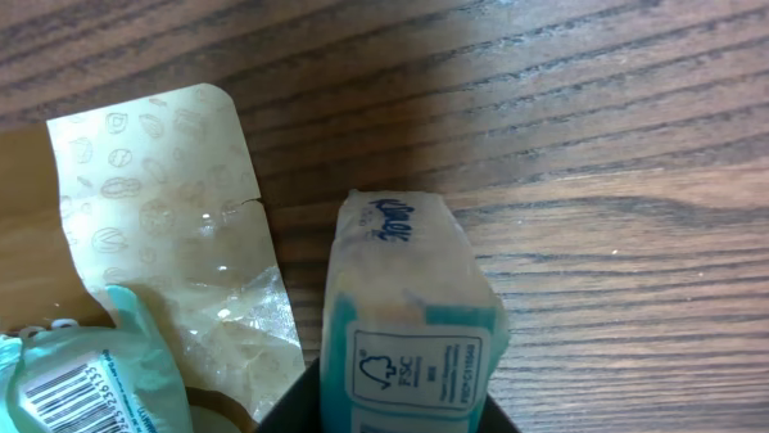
Question: teleop check: sideways distance from claw to the barcode at pixel column 72, row 402? Roughly is fine.
Answer: I'd say 7 cm left.

